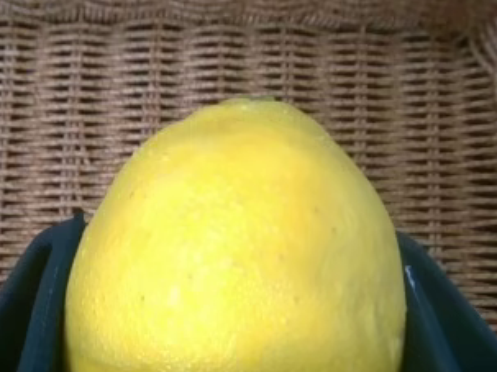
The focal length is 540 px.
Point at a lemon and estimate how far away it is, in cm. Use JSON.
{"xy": [233, 325], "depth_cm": 8.2}
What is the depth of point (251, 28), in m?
0.227
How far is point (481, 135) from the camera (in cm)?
22.5
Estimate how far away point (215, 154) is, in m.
0.096
